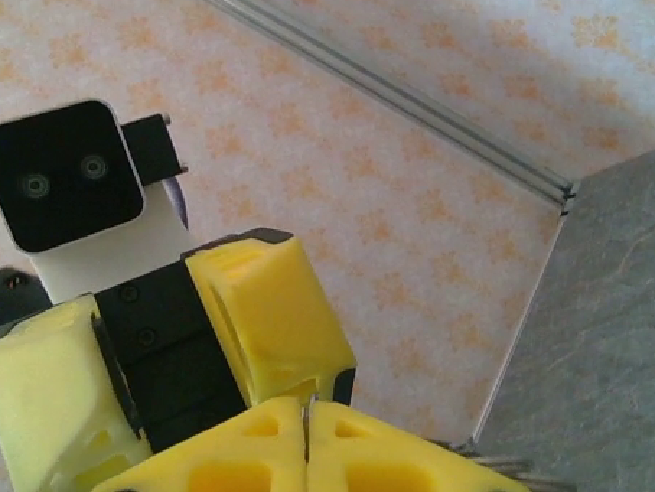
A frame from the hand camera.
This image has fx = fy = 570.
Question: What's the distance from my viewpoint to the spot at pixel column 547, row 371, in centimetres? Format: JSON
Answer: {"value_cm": 64.5}

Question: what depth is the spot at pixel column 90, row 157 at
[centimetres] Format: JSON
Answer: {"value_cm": 17.4}

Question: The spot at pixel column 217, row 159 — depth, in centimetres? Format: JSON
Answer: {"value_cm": 77.8}

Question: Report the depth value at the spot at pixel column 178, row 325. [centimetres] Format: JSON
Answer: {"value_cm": 16.7}

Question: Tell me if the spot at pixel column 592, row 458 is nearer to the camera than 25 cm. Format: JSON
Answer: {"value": false}

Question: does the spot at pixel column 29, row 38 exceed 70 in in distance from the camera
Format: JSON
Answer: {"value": false}

